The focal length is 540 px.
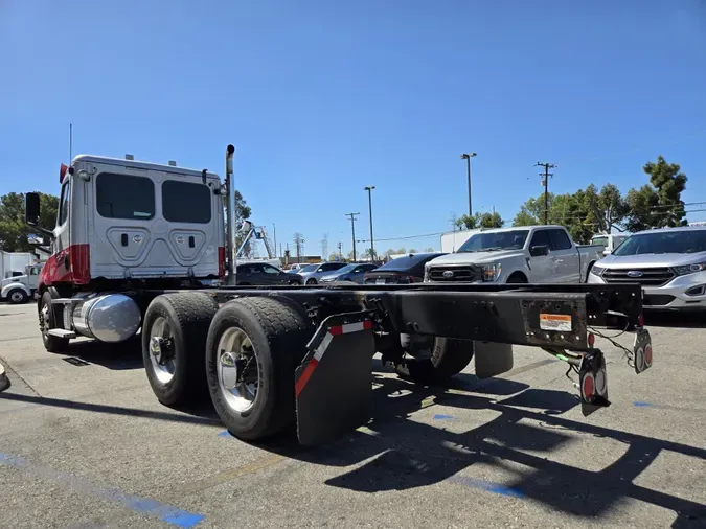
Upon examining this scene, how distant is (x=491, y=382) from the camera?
232 inches

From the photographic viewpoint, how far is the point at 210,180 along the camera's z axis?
8.73 metres

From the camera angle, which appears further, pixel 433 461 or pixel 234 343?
pixel 234 343

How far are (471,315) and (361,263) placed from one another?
77.3 feet

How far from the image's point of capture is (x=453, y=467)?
3525mm

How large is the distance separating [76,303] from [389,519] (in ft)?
21.6

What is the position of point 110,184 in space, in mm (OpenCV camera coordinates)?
(-3493, -1152, 7703)

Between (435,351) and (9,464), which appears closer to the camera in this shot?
(9,464)

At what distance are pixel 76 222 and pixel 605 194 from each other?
5393 cm

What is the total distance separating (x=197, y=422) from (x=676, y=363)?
5431 millimetres

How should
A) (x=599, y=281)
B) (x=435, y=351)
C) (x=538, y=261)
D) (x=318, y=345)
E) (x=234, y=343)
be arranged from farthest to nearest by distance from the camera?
1. (x=538, y=261)
2. (x=599, y=281)
3. (x=435, y=351)
4. (x=234, y=343)
5. (x=318, y=345)

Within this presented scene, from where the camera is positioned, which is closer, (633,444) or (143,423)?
(633,444)

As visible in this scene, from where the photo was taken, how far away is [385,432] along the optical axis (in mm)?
4297

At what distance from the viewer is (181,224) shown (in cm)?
837

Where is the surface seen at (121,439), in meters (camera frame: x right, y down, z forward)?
(-1.87, 1.41, 4.32)

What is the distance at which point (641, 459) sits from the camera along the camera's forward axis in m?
3.54

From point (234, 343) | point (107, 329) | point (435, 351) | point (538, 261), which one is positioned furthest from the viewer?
point (538, 261)

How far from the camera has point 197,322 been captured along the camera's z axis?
503cm

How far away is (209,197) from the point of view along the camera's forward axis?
873 centimetres

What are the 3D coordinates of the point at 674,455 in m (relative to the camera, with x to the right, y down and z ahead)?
(2.16, 1.28, 3.60)

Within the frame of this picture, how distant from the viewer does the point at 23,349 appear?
31.5 feet

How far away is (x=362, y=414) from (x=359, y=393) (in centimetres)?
16

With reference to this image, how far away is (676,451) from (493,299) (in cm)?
181
